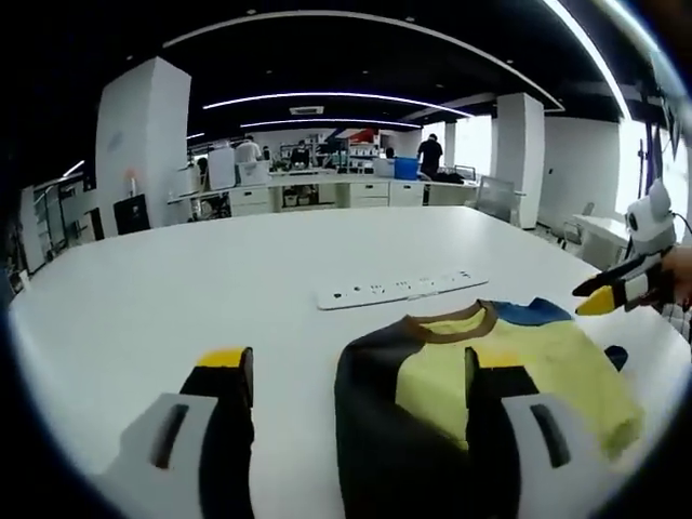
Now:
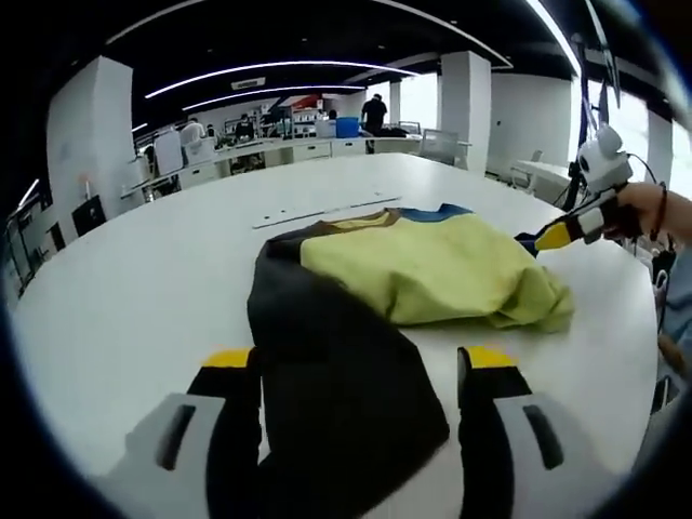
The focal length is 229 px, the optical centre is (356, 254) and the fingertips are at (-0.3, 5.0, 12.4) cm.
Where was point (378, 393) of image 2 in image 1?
out of view
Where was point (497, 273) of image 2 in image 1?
[604, 423]
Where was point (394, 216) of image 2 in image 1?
[490, 316]
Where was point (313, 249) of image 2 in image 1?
[413, 378]
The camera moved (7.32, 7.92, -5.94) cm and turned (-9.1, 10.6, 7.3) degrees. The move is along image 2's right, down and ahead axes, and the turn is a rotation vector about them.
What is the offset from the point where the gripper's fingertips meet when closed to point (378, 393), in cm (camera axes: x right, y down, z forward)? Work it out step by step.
Same point in image 1: out of view, so can't triangulate
Depth: about 12.0 cm
Right of the camera: about 1.3 cm
Down from the camera: about 8.4 cm
From the fingertips = (right, down, depth) - fingertips = (1.3, 8.4, 12.0) - (-0.3, 5.0, 12.4) = (1.6, 3.4, -0.4) cm
If I closed now, would that point be between the fingertips? no
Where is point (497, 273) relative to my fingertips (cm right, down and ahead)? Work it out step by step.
Same point in image 1: (604, 423)
Lens distortion: too large to triangulate
Depth: about 16.6 cm
Right of the camera: about 11.9 cm
Down from the camera: about 1.5 cm
From the fingertips = (right, down, depth) - fingertips = (11.9, 1.5, 16.6) - (-0.3, 5.0, 12.4) = (12.2, -3.5, 4.2) cm
If I closed now, would that point be between the fingertips? no
